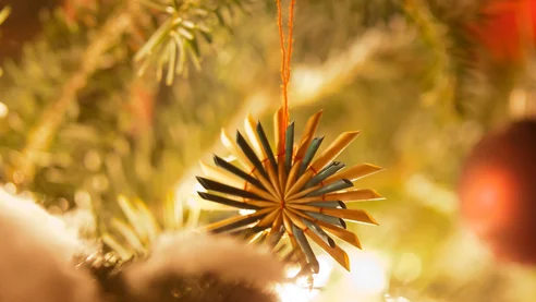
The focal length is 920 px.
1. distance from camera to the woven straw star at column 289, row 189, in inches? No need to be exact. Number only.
11
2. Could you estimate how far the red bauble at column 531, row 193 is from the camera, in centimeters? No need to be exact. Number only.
38
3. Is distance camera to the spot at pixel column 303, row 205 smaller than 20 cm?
no
